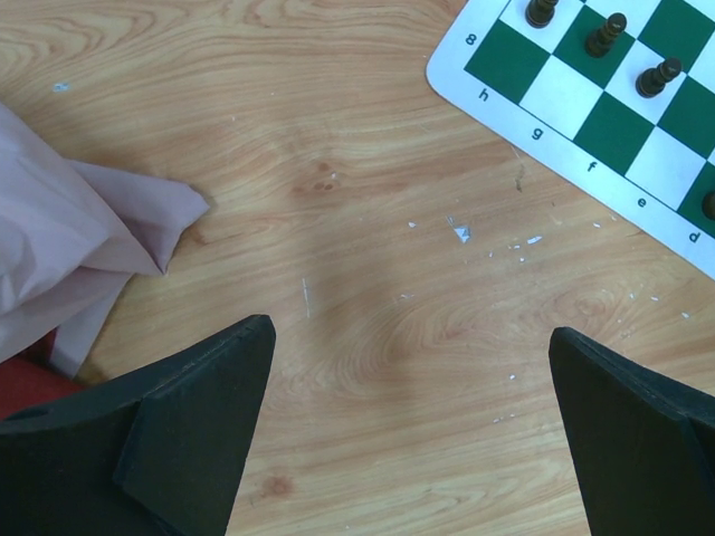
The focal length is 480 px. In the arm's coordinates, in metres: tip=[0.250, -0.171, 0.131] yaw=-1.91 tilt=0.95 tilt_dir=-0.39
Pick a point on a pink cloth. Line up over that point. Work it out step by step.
Pink cloth: pixel (49, 223)
Spot straight below the gripper: (396, 322)
Offset right in the image ≈ -0.133 m
Offset up in the image ≈ 0.036 m
Image right, in the arm's axes = (cos(yaw), sin(yaw)) = (cos(-1.91), sin(-1.91)) = (-0.333, -0.943)
Image up, in the arm's axes = (-sin(yaw), cos(yaw)) = (0.943, -0.333)
Move = offset right · image right + offset up · image up = -0.133 · (-0.333, -0.943) + 0.036 · (0.943, -0.333) = (0.078, 0.113) m
Target = tip + move = (0.250, -0.171) + (0.078, 0.113) = (0.328, -0.058) m
Distance to move = √(0.078² + 0.113²) = 0.137 m
Lined up before the move (within 0.02 m)? 0.137 ≥ 0.02, so no
